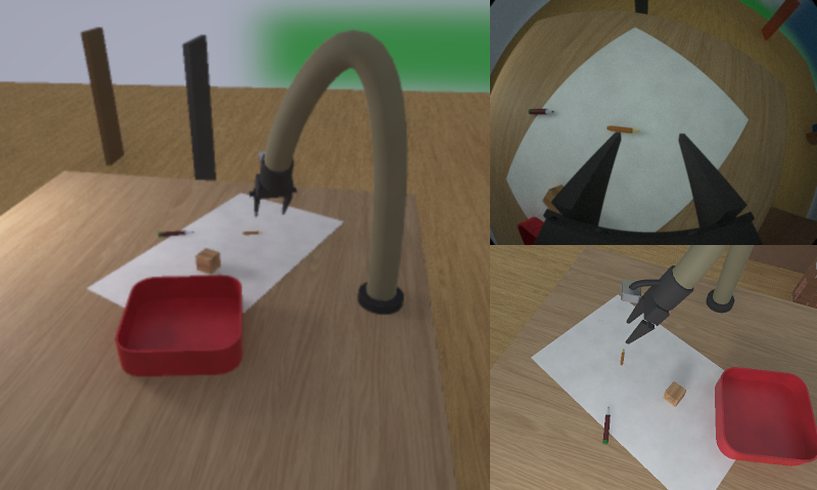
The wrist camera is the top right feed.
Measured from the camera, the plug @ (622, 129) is 19 centimeters away.
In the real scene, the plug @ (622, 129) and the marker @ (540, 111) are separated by 19 centimeters, point to point.
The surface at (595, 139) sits 19 centimeters from the camera.
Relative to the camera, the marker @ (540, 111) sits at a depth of 18 centimeters.
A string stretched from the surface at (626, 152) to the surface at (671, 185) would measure 9 centimeters.
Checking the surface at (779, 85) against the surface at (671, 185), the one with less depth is the surface at (671, 185).
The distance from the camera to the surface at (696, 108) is 21 centimeters.
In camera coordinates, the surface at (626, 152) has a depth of 19 centimeters.
